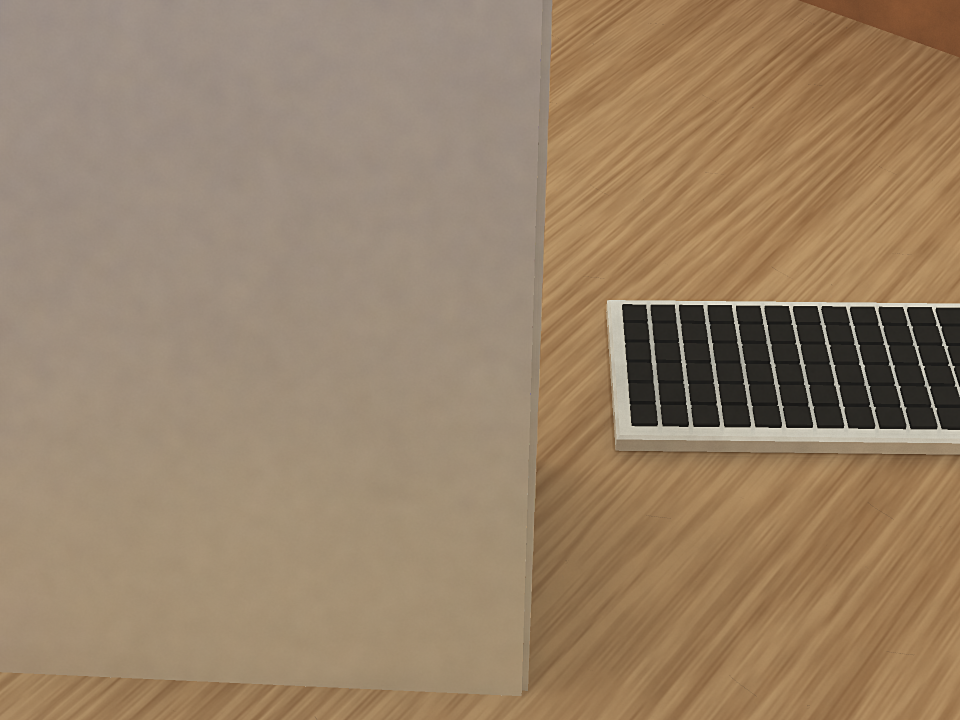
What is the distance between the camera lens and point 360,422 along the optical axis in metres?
0.647

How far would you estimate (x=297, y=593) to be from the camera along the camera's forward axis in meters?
0.732

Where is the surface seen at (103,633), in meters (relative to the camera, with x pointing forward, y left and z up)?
(0.764, 0.195, -0.142)

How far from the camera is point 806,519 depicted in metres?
0.871

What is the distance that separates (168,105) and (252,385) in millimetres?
142

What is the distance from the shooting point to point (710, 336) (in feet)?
3.175

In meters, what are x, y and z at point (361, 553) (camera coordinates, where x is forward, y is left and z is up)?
(0.708, 0.057, -0.093)

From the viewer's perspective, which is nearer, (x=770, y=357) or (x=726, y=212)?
(x=770, y=357)

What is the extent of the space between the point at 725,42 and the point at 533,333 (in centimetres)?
72.6

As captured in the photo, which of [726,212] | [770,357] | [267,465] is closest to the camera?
[267,465]

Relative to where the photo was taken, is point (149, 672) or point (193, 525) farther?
point (149, 672)

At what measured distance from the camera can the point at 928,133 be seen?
1.161 metres

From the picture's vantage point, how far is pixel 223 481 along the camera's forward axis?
678 millimetres

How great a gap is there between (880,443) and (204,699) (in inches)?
16.85

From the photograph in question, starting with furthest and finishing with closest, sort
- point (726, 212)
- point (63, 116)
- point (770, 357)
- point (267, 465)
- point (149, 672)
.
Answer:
point (726, 212) > point (770, 357) > point (149, 672) > point (267, 465) > point (63, 116)

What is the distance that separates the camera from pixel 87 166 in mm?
560

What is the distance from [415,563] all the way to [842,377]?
1.163ft

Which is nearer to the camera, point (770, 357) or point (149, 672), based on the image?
point (149, 672)

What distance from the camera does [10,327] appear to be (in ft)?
2.031

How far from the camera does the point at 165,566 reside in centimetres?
72.3

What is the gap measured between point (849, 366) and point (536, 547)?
9.61 inches

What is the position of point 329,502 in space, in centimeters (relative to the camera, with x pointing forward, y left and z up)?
(68.4, 7.0, -6.6)

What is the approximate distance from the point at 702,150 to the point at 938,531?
0.397 m
